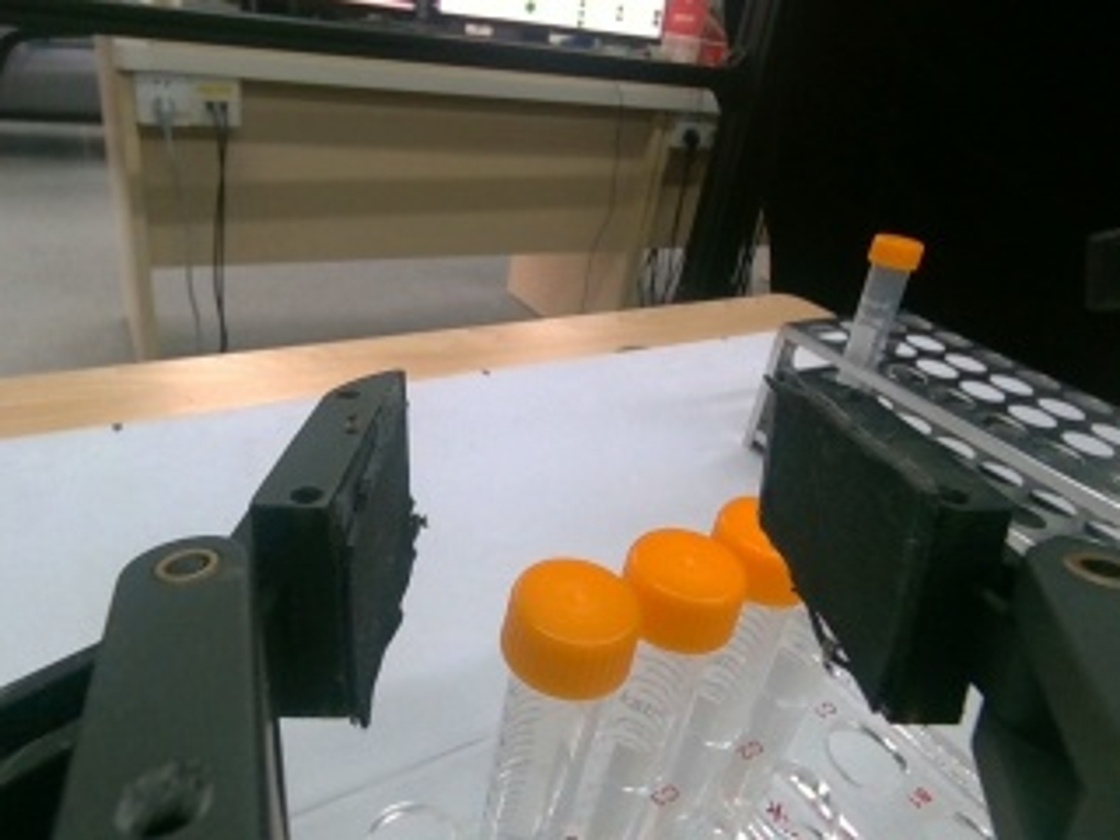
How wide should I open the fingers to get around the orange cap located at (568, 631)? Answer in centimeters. It's about 1.9 cm across.
